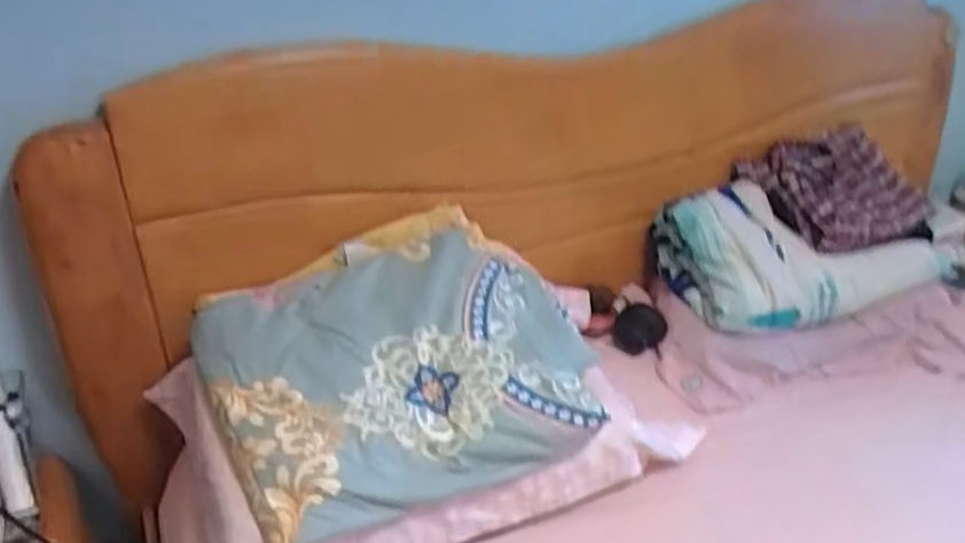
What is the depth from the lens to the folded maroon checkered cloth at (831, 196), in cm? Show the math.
Edge pixels: (732, 167), (932, 236)
Actual size across the view ≈ 39.1 cm
Size in the image = √((932 - 732)² + (236 - 167)²) = 212 px
Focal length ≈ 800 px
Distance from the camera = focal length × actual size / size in the image = 800 × 39.1 / 212 = 147.5 cm
